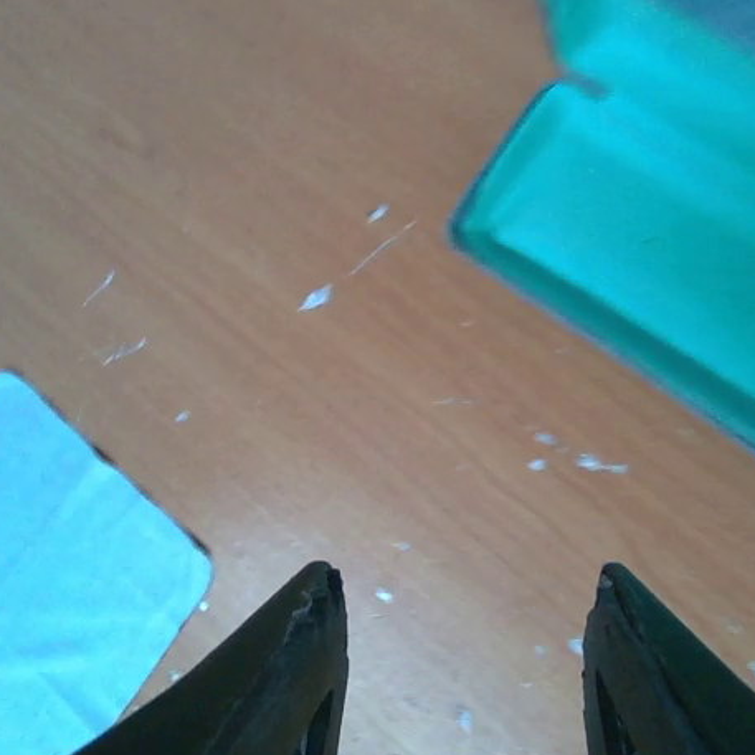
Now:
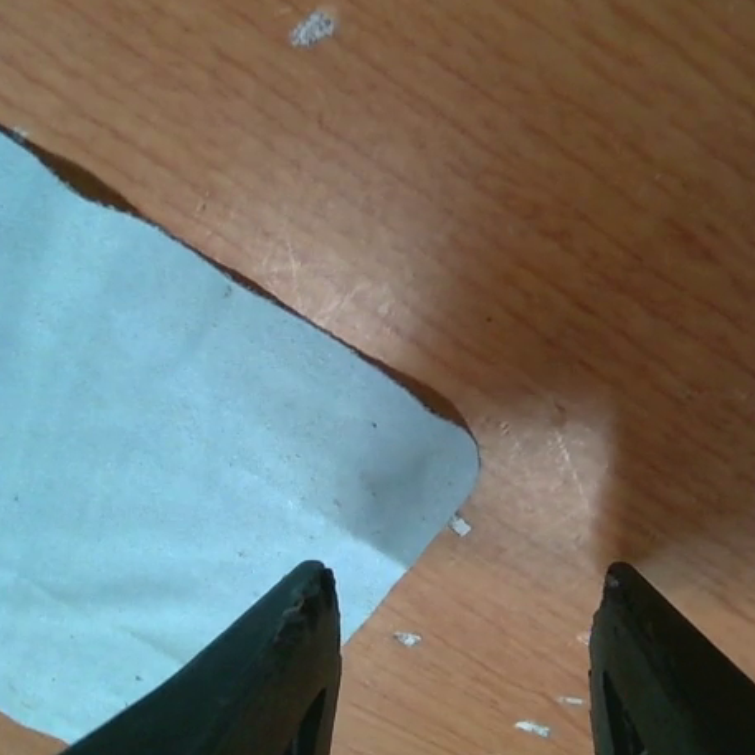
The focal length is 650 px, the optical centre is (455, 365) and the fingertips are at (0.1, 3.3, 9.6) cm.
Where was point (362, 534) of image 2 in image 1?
[164, 610]
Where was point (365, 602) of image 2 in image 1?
[158, 651]
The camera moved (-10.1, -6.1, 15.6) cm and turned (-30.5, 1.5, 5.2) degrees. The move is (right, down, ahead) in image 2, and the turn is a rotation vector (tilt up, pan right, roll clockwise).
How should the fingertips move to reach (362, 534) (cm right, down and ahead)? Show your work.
Same point in image 1: (164, 610)
Lens distortion: small
Without the rotation = (164, 610) rotated by (30.5, -1.5, -5.2) degrees = (168, 278)
Parallax in y = 278 − 534 = -256 px
Pixels from centre = 278 − 365 = -87 px
Depth = (focal length × move down − pixels from centre × move ahead) / parallax = (650 × (-6.1) − (-87) × 15.6) / (-256) = (-3965 − (-1357.2)) / (-256) = -2607.8 / (-256) = 10.2 cm
Right of the camera = (x − centre x) × depth / focal length = (362 − 455) × 10.2 / 650 = -1.5 cm
Down from the camera = (y − centre y) × depth / focal length = (534 − 365) × 10.2 / 650 = 2.7 cm
Offset = (right, down, depth) − fingertips = (-1.5, 2.7, 10.2) − (0.1, 3.3, 9.6) = (-1.6, -0.6, 0.6) cm
Between the fingers? maybe
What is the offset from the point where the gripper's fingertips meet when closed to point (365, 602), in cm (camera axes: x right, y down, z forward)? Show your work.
Same point in image 1: (158, 651)
Lens distortion: small
Without the rotation = (158, 651) rotated by (30.5, -1.5, -5.2) degrees = (174, 314)
Parallax in y = 314 − 602 = -288 px
Pixels from centre = 314 − 365 = -51 px
Depth = (focal length × move down − pixels from centre × move ahead) / parallax = (650 × (-6.1) − (-51) × 15.6) / (-288) = (-3965 − (-795.6)) / (-288) = -3169.4 / (-288) = 11.0 cm
Right of the camera = (x − centre x) × depth / focal length = (365 − 455) × 11.0 / 650 = -1.5 cm
Down from the camera = (y − centre y) × depth / focal length = (602 − 365) × 11.0 / 650 = 4.0 cm
Offset = (right, down, depth) − fingertips = (-1.5, 4.0, 11.0) − (0.1, 3.3, 9.6) = (-1.6, 0.7, 1.4) cm
Between the fingers? maybe
